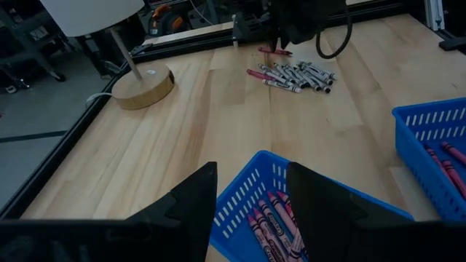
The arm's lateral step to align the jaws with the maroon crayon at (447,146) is 24 cm to the right.
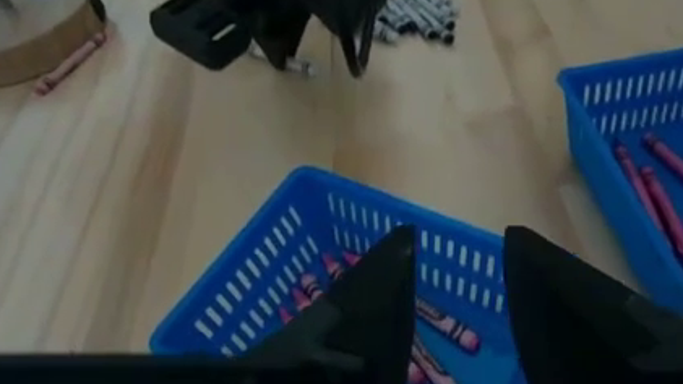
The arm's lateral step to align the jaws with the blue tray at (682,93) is 16 cm to the right.
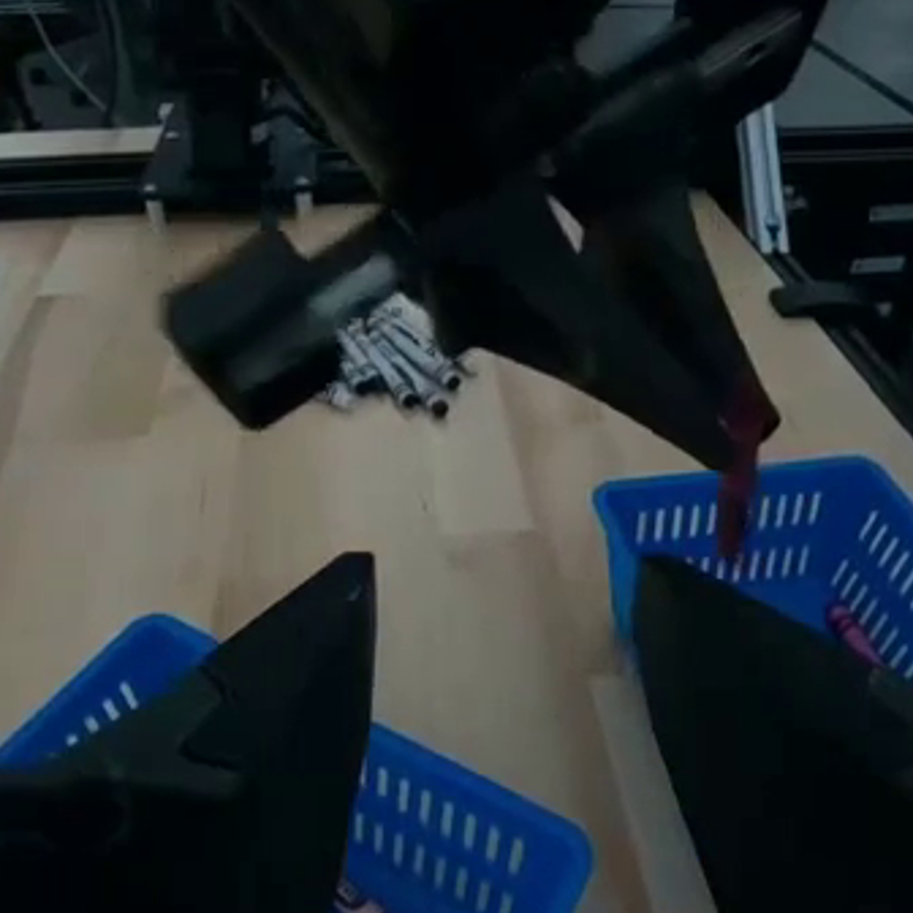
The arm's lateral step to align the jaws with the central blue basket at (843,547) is 15 cm to the right.
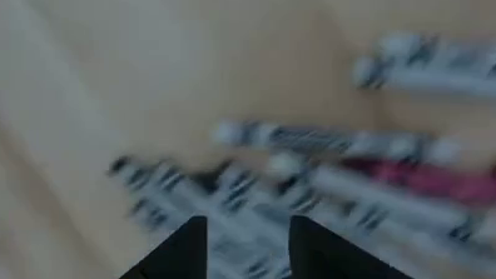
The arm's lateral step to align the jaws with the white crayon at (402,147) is 6 cm to the right.
